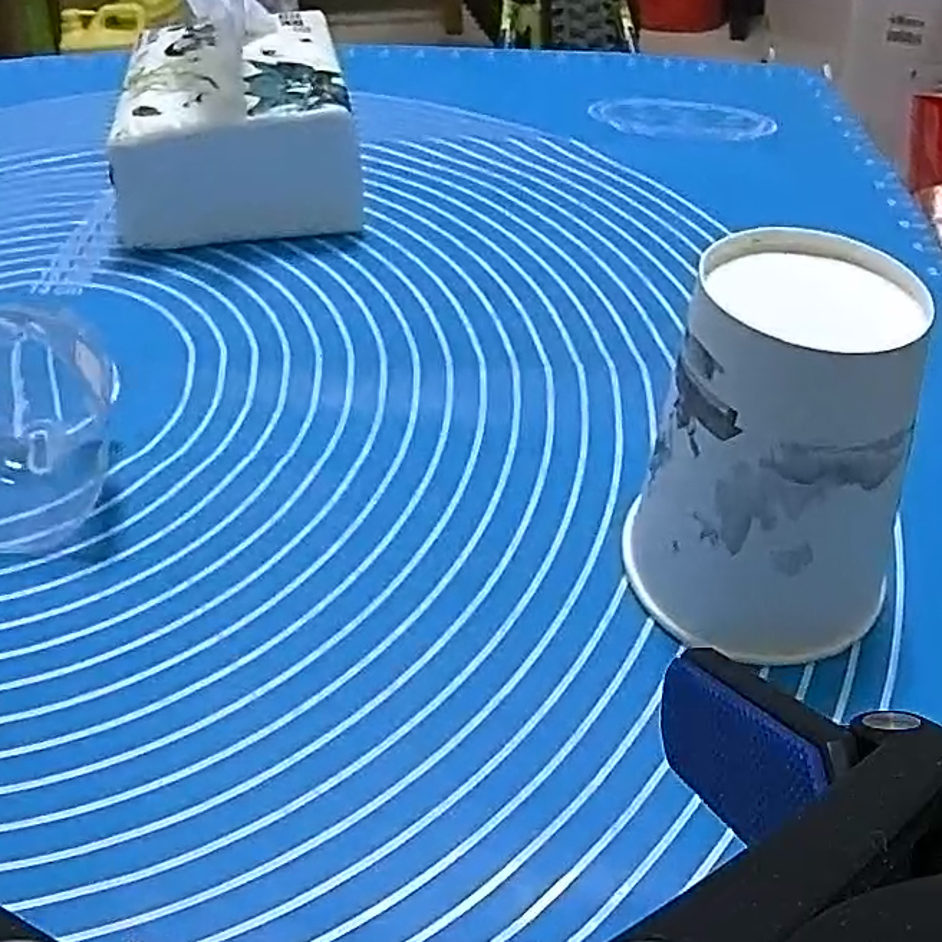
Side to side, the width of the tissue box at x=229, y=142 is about 9 centimetres.
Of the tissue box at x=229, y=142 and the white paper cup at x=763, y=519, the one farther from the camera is the tissue box.
